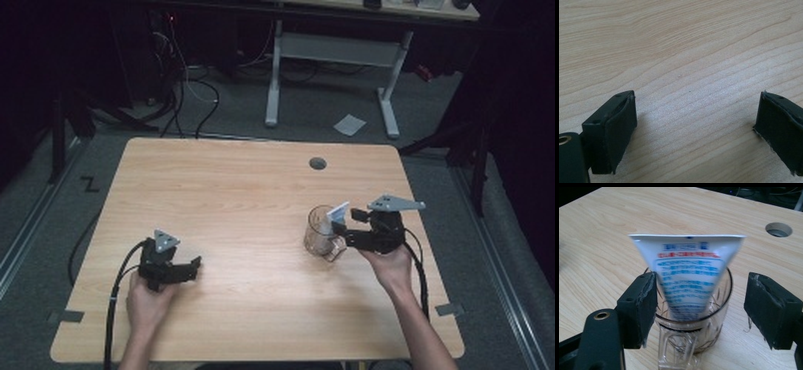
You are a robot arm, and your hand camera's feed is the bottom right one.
<question>Looking at this photo, is the mug at <695, 323> farther from the camera than the spot at pixel <765, 265>? (yes/no)</question>
<answer>no</answer>
<question>What is the depth value of the spot at pixel <612, 262>, in inches? A rough figure will do.</question>
<answer>12</answer>
<question>Find the distance between the tube at <688, 273> and the camera. Measure in inches. A rough figure will do.</question>
<answer>4</answer>
<question>Give me the range from the camera to the spot at pixel <669, 275>. Measure in inches. A rough figure will do.</question>
<answer>4</answer>
<question>I'd like the distance from the camera to the spot at pixel <794, 230>. Measure in inches. A rough figure will do.</question>
<answer>12</answer>
